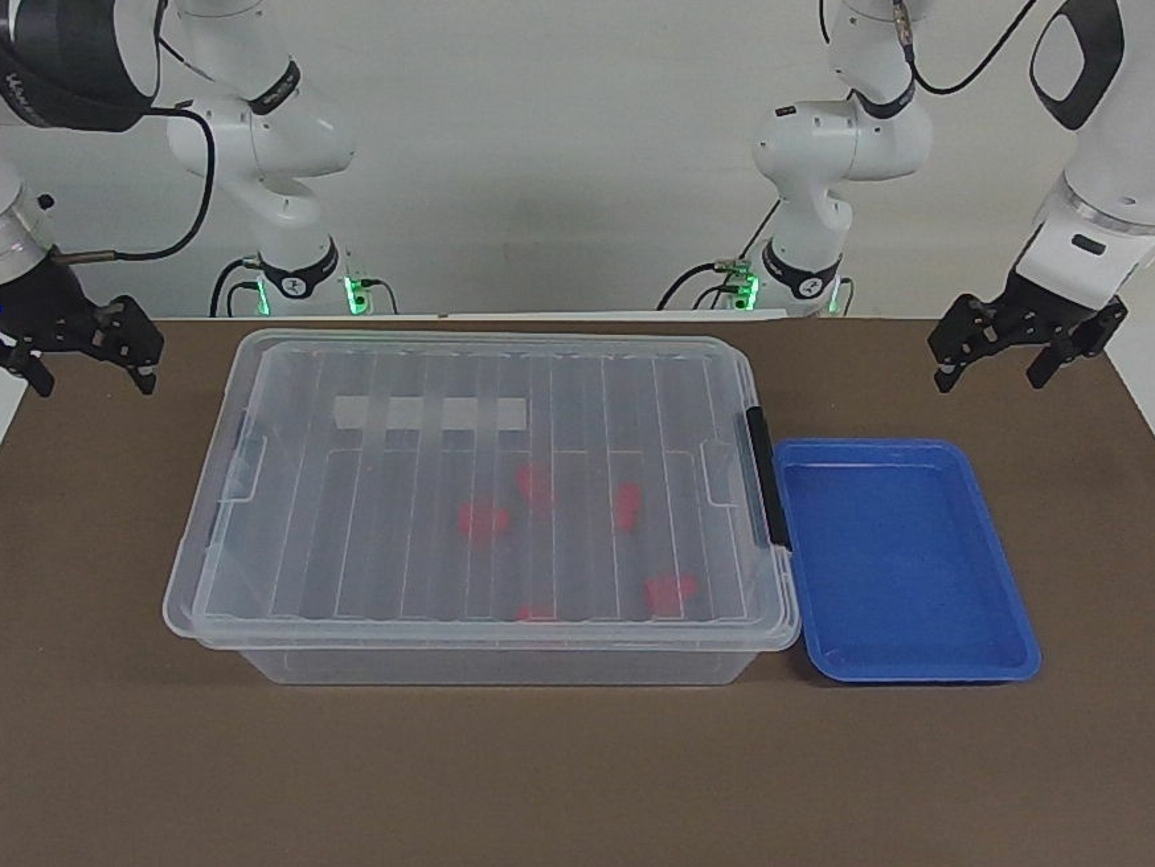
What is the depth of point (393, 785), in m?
0.843
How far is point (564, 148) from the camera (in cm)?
170.7
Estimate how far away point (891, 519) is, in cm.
104.0
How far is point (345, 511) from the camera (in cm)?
82.5
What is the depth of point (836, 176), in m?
1.153
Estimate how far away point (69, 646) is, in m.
0.922
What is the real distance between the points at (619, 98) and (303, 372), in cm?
102.6
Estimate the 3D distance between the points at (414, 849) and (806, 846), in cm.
39.2
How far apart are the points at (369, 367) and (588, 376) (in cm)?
25.4
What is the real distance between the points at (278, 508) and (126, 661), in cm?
28.0
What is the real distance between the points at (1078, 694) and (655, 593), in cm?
52.5
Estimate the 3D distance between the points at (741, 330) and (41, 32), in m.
0.956
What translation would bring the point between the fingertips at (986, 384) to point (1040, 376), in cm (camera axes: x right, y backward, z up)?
4.3, 1.2, 0.6
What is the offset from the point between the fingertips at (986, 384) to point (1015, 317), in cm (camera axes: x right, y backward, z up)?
-2.4, 9.0, 4.5
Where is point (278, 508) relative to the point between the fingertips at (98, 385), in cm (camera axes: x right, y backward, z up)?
13.2, -9.2, -11.6
